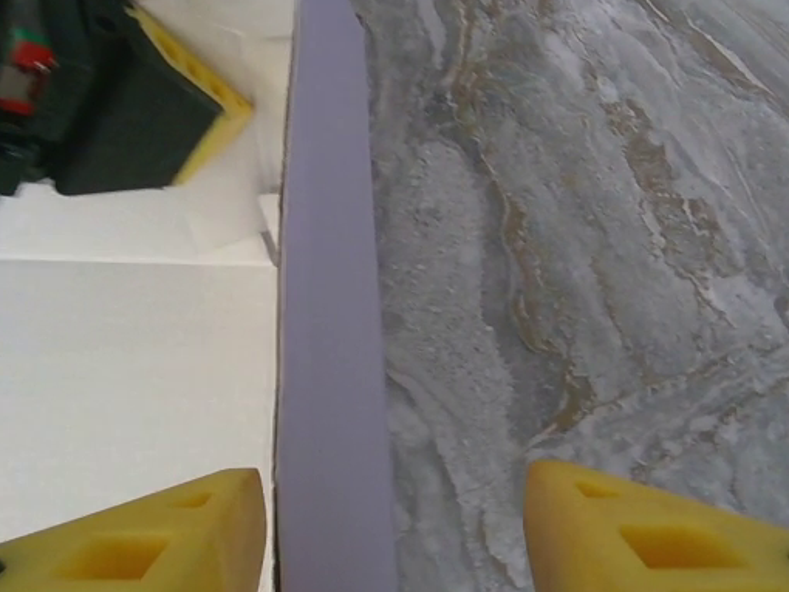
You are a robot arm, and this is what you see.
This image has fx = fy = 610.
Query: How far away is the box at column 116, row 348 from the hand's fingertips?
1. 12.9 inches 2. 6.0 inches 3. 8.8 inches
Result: 3. 8.8 inches
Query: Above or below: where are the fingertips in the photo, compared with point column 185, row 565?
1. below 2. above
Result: 2. above
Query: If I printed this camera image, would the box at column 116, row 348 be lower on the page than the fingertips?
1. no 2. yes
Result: 1. no
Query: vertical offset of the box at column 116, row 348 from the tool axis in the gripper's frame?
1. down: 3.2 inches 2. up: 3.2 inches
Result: 1. down: 3.2 inches
